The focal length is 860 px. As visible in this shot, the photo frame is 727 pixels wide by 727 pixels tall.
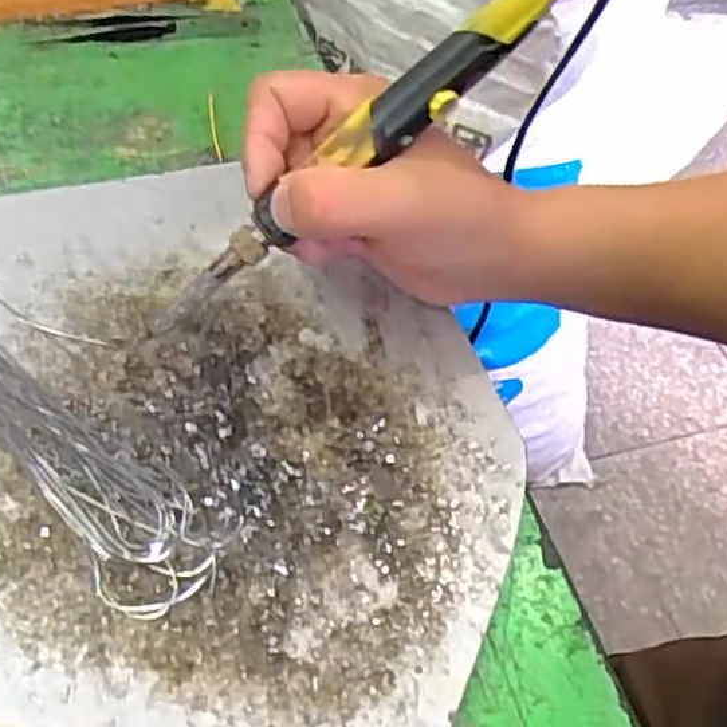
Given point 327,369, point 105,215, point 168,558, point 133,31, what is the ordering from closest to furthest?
1. point 168,558
2. point 327,369
3. point 105,215
4. point 133,31

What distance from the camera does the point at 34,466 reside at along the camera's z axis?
11.82 inches

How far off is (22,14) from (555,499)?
2.784ft

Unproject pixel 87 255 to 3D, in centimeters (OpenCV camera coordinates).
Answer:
(-11.6, -4.5, 36.6)

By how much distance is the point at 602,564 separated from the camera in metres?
1.081

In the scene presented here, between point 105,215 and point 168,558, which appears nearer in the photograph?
point 168,558

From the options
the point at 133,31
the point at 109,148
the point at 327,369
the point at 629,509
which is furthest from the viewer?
the point at 629,509

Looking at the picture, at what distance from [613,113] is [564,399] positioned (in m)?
0.366

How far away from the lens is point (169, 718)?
25.0 cm

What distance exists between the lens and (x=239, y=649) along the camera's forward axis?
26.4cm

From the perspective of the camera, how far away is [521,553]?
0.302 meters

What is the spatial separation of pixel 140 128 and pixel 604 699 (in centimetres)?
34.1

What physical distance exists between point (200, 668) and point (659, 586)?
936 mm

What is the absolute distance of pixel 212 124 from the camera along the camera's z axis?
44.7 cm

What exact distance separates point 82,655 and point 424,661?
10.3cm

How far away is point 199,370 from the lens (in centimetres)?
33.0

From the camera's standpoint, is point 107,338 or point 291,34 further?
point 291,34

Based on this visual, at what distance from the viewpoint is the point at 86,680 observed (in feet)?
0.837

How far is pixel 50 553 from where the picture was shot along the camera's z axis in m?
0.280

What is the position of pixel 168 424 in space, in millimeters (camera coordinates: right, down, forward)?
(-70, 22, 314)

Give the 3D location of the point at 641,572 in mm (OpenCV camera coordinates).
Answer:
(350, 262, 1081)

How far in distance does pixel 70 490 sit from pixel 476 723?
0.153 m

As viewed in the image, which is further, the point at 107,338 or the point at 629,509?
the point at 629,509
